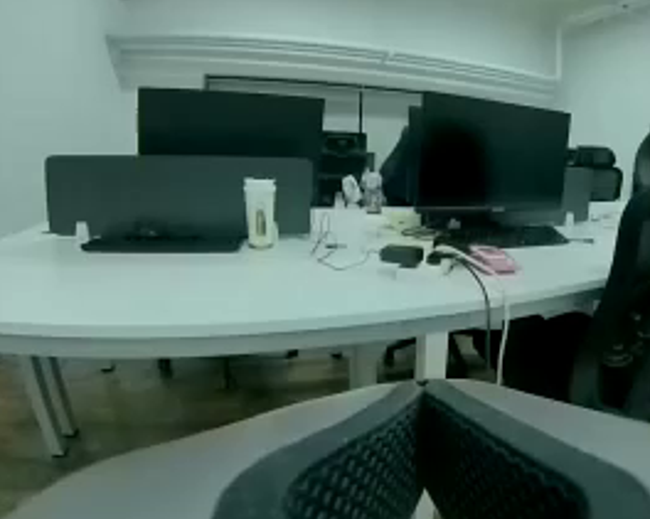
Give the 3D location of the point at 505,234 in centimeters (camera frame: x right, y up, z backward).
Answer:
(59.0, 7.2, -111.9)

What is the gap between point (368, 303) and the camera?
0.70m

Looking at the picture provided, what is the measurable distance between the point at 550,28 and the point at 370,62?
2.48 metres

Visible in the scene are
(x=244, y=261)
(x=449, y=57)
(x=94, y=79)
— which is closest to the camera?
(x=244, y=261)

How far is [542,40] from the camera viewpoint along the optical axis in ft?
11.71

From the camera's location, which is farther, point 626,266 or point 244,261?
point 244,261

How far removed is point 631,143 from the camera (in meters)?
2.90

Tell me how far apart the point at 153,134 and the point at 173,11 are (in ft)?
9.61

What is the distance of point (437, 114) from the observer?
984 mm

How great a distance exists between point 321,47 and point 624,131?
335.1 cm

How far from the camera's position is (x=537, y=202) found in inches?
45.43

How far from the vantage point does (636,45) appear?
2640 millimetres

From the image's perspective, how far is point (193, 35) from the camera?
311.1 centimetres

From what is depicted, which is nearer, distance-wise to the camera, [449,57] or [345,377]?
[345,377]

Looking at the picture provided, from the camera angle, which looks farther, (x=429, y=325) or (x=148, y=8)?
(x=148, y=8)

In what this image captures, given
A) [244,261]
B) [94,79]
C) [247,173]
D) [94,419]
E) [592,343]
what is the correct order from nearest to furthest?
[592,343] < [244,261] < [247,173] < [94,419] < [94,79]

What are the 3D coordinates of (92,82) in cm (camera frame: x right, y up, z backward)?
(-199.8, 138.4, -274.9)

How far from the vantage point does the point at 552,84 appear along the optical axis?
3.72m

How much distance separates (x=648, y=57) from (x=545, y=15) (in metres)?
1.49

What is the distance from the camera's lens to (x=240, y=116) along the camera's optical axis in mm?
1174

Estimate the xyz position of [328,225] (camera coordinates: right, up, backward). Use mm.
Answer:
(12, 129, -1409)

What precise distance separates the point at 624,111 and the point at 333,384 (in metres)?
3.96

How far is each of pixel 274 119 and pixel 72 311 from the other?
0.84 metres
